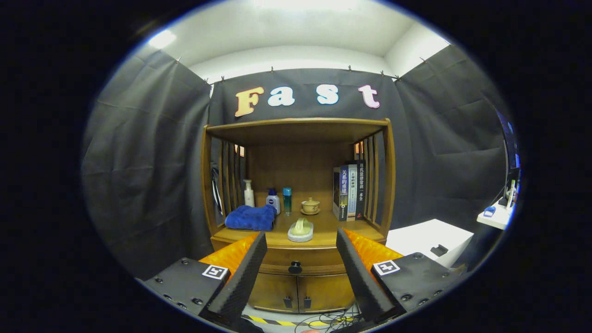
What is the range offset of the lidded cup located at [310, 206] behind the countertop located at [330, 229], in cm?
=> 17
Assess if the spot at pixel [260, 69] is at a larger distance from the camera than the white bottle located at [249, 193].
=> yes
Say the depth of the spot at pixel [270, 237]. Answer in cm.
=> 44
